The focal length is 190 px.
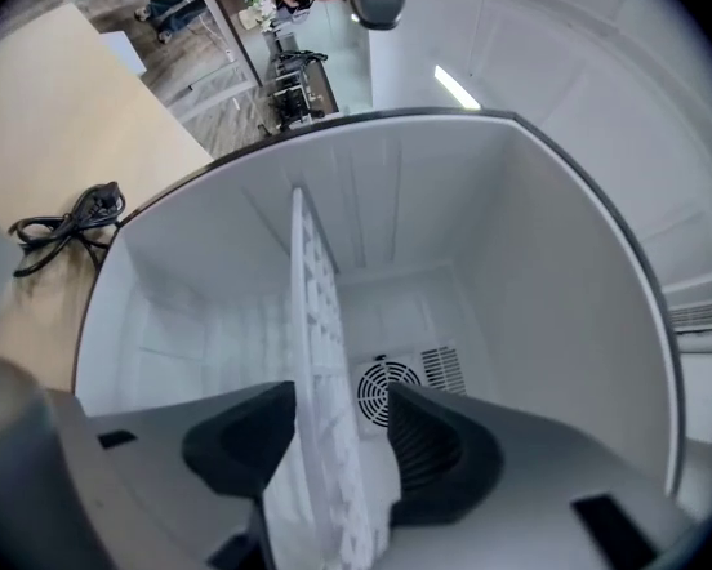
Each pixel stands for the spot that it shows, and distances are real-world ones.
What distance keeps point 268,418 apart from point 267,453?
0.053 feet

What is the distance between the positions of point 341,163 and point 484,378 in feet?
0.944

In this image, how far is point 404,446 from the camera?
76mm

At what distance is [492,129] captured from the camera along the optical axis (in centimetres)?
11.8

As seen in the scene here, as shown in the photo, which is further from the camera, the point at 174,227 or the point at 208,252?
the point at 208,252

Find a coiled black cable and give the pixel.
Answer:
[65, 231]

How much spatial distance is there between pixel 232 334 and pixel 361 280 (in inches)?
8.35

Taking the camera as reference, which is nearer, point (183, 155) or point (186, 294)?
point (186, 294)

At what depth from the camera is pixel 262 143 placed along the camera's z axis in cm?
12.2

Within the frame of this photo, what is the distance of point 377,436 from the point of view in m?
0.202

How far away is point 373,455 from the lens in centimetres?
19.3

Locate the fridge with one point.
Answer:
(535, 275)

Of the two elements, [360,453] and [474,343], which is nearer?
[360,453]

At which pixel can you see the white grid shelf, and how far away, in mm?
(312, 328), 109 mm

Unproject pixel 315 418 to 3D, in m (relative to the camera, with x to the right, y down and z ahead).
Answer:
(-0.020, 0.067, 0.085)

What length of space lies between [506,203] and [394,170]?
0.109m

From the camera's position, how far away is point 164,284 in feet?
0.571

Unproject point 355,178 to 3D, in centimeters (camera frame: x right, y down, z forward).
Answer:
(0.0, -8.8, 15.0)

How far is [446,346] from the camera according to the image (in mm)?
242

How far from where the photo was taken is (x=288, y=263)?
0.230 metres
